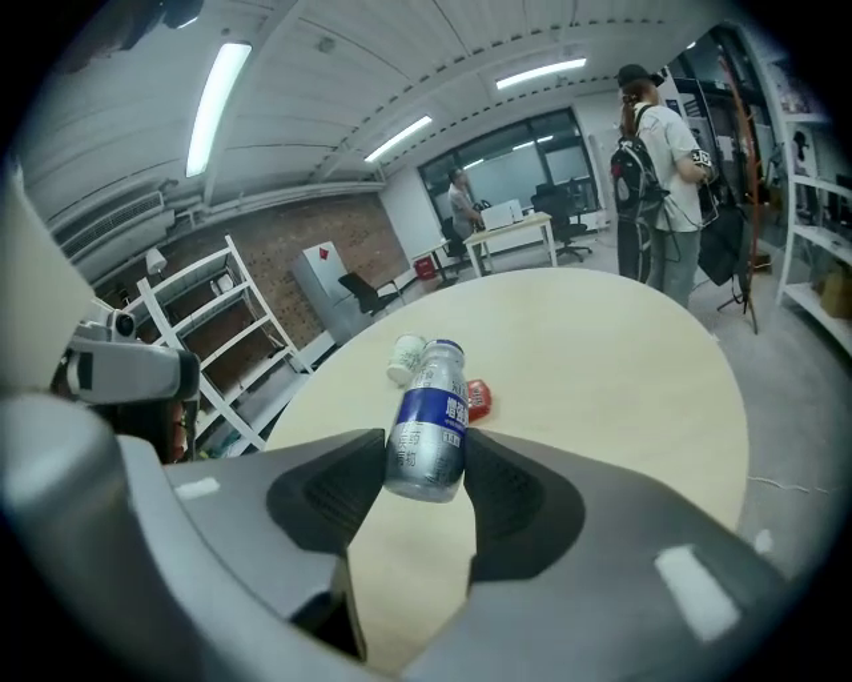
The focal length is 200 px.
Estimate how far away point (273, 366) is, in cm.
243.4
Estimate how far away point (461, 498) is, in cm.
18.7
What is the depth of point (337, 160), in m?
2.524
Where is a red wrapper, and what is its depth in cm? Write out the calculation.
Position in the image: (477, 397)
Edge pixels: (479, 379), (480, 417)
Size in the image = √((480 − 479)² + (417 − 379)²) = 38 px
Real size ≈ 5.4 cm
Depth = focal length × real size ÷ size in the image = 200 × 5.4 ÷ 38 = 28.4 cm
